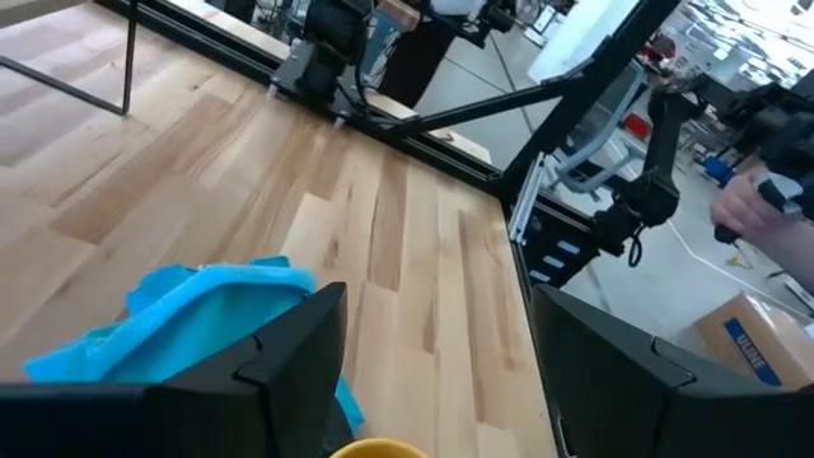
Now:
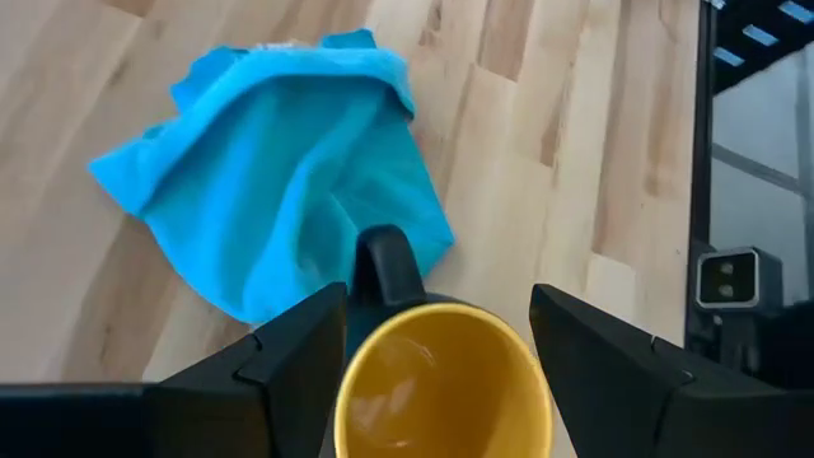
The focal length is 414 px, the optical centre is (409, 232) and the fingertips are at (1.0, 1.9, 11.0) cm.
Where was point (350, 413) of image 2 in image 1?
out of view
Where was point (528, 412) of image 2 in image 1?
out of view
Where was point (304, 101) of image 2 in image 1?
[243, 301]
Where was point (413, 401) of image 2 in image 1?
out of view
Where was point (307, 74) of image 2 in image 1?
[249, 282]
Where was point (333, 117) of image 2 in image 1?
[263, 315]
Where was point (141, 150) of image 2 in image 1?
[91, 346]
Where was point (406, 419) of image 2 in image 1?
out of view
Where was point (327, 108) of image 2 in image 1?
[259, 308]
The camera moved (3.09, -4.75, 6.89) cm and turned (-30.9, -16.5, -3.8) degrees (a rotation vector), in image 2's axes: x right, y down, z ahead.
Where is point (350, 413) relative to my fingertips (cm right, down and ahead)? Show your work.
Same point in image 1: out of view, so can't triangulate
Estimated depth ≈ 15.7 cm
Right of the camera = (x - centre x) · depth / focal length = (350 - 409) · 15.7 / 414 = -2.2 cm
Down from the camera = (y - centre y) · depth / focal length = (413 - 232) · 15.7 / 414 = 6.9 cm
Offset = (right, down, depth) - fingertips = (-2.2, 6.9, 15.7) - (1.0, 1.9, 11.0) = (-3.2, 5.0, 4.7) cm
Between the fingers? no
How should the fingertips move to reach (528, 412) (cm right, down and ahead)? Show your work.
Same point in image 1: out of view, so can't triangulate
Estimated depth ≈ 17.8 cm
Right of the camera = (x - centre x) · depth / focal length = (528 - 409) · 17.8 / 414 = 5.1 cm
Down from the camera = (y - centre y) · depth / focal length = (412 - 232) · 17.8 / 414 = 7.7 cm
Offset = (right, down, depth) - fingertips = (5.1, 7.7, 17.8) - (1.0, 1.9, 11.0) = (4.1, 5.8, 6.8) cm
Between the fingers? no
